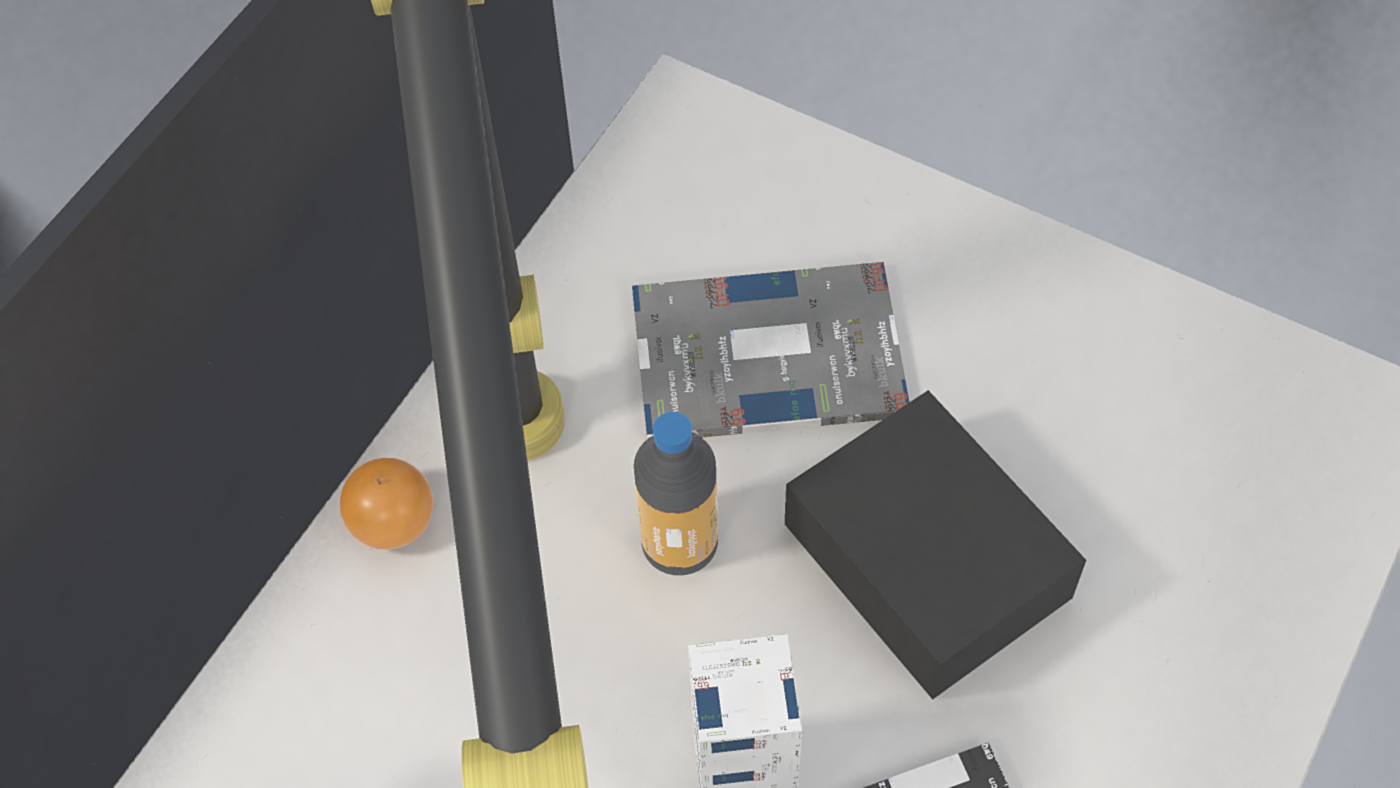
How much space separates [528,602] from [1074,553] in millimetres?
597

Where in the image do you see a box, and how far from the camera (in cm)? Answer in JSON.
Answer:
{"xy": [932, 542], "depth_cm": 151.4}

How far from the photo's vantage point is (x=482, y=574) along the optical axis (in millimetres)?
1063

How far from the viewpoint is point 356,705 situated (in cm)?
153.2

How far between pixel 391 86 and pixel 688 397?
0.396 m

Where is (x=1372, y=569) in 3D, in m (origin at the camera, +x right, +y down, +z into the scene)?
(0.569, 0.148, 1.577)

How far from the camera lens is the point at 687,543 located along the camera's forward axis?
1536mm

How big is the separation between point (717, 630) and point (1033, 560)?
26.8 centimetres

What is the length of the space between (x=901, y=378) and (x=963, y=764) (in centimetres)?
36.1

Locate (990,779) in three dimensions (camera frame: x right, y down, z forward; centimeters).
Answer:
(23.0, 30.5, 147.6)

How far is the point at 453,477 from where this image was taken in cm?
108.1

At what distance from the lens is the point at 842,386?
1665 millimetres

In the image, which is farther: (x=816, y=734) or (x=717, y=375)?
(x=717, y=375)

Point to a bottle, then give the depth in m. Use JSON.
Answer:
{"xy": [676, 497], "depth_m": 1.468}

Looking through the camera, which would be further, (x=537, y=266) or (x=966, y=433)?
(x=537, y=266)

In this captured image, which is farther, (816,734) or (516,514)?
(816,734)

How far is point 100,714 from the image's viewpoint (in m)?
1.721

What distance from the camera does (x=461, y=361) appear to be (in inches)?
42.69

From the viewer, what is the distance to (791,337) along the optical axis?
1.692m
